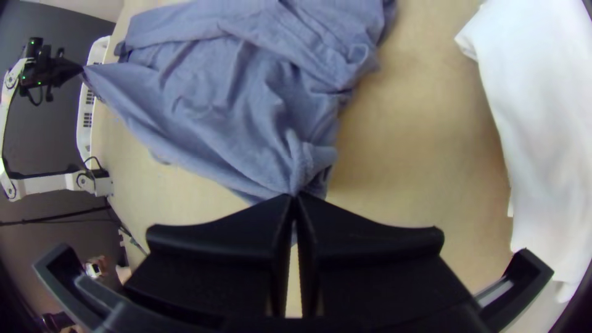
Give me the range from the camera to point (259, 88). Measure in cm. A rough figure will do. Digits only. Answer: 21
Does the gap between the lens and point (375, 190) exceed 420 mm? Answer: no
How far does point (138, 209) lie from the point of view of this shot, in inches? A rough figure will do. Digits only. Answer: 14
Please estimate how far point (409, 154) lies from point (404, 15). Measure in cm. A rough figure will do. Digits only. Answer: 15
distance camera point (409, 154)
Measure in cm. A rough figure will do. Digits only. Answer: 18
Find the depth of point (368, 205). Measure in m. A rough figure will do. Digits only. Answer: 0.19
